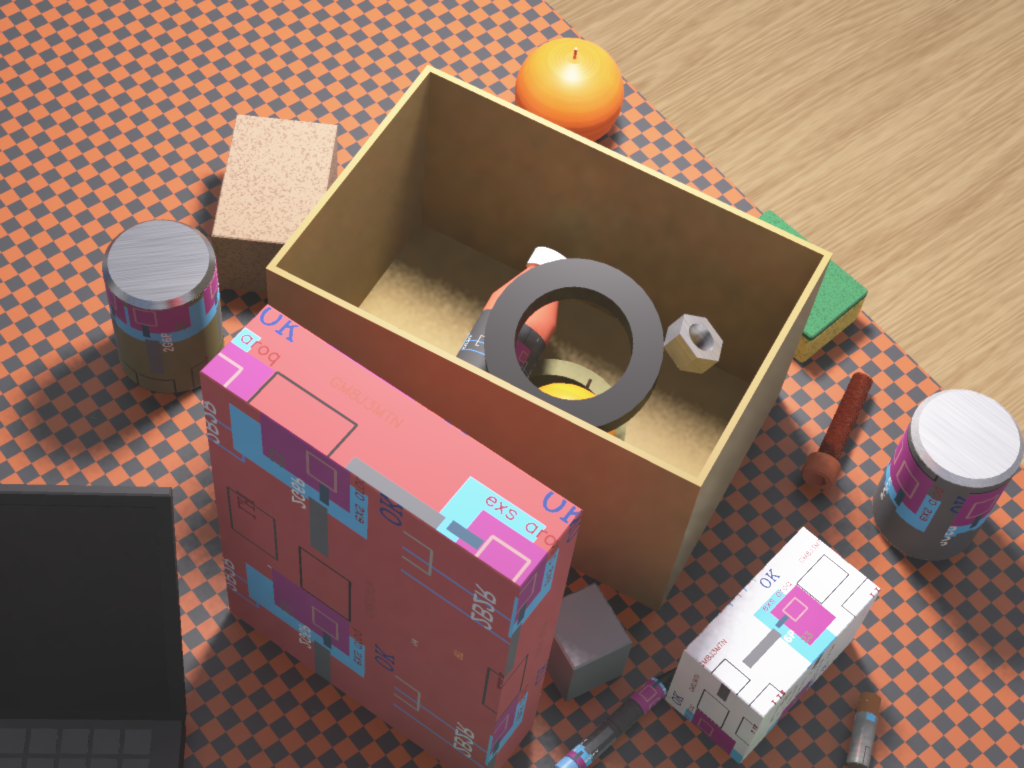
| the bolt at column 837, row 435 depth | 125cm |
| the box at column 383, row 543 or the battery at column 863, row 730 farther away | The battery |
| front-most of point column 690, row 85, point column 937, row 411 | Point column 937, row 411 |
| estimated depth of point column 120, row 378 | 125cm |
| nearer the camera, point column 307, row 162 or point column 146, row 565 | Point column 146, row 565 |
| measured distance the bolt at column 837, row 435 to the battery at column 863, row 730 | 22cm |
| depth reading for point column 505, row 190 | 126cm |
| point column 444, row 338 camera distance | 129cm |
